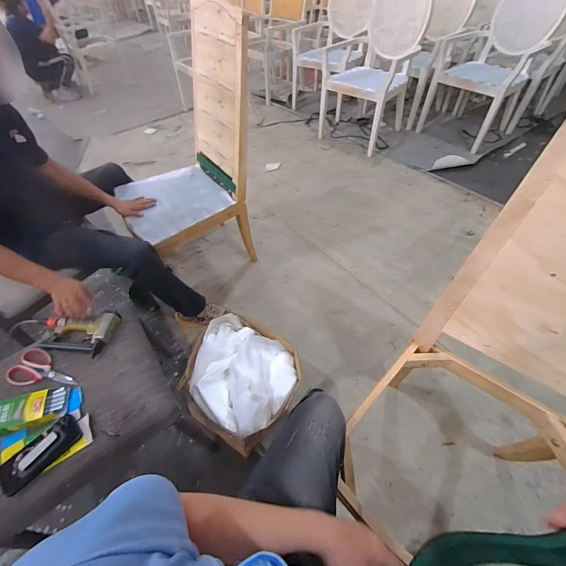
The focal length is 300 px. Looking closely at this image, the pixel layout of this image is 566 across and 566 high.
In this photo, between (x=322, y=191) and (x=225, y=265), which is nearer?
(x=225, y=265)

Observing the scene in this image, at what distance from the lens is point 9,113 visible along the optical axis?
34.83 inches

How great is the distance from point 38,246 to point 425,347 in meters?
1.207

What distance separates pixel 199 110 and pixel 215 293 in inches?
33.46

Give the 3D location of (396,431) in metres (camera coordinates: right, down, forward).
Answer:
(0.405, 0.534, 1.077)

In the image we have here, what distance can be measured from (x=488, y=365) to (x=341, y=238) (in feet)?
3.074

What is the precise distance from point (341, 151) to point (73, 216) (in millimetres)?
1909

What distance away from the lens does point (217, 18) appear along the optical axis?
100.0 centimetres

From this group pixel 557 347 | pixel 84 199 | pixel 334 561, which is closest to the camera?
pixel 334 561

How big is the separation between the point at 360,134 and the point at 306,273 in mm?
1592

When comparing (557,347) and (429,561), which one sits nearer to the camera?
(429,561)

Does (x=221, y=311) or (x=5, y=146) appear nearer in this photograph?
(x=5, y=146)

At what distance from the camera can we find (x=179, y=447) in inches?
41.91

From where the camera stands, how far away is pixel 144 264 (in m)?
1.103

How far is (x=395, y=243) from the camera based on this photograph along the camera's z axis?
1.737m

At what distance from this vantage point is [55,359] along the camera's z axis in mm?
831

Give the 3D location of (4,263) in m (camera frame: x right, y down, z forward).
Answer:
(-0.786, -0.054, 0.811)

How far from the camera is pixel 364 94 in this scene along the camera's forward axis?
6.913 ft

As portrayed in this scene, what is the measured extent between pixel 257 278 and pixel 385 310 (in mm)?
659

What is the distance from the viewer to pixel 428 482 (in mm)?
998

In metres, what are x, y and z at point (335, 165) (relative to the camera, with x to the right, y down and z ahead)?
(0.385, -0.869, 2.200)

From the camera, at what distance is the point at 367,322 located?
1364 millimetres

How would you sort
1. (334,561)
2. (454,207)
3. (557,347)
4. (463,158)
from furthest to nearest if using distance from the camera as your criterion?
(463,158) > (454,207) > (557,347) > (334,561)
